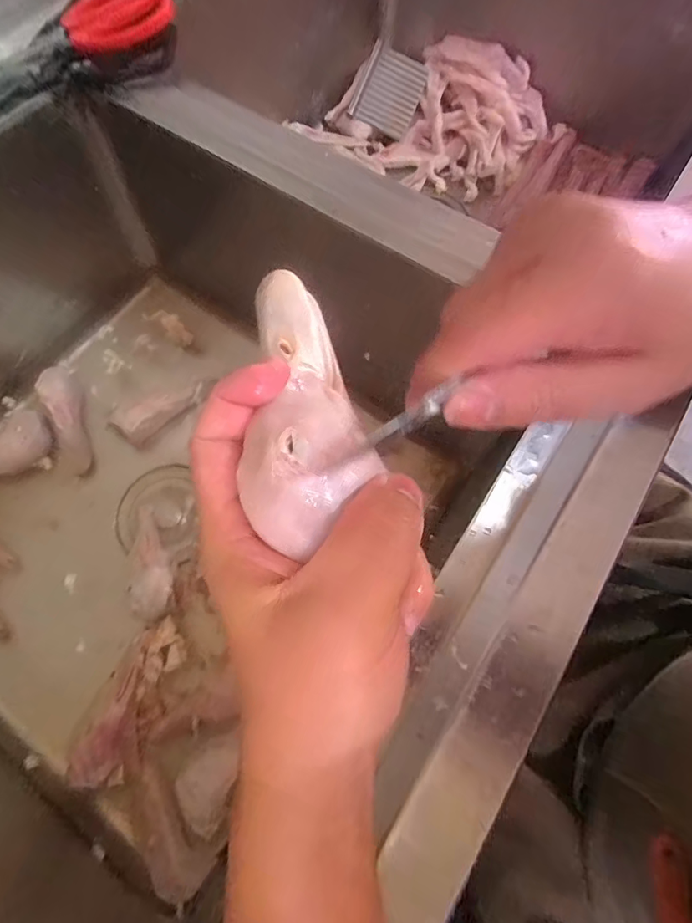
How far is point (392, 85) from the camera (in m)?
0.731
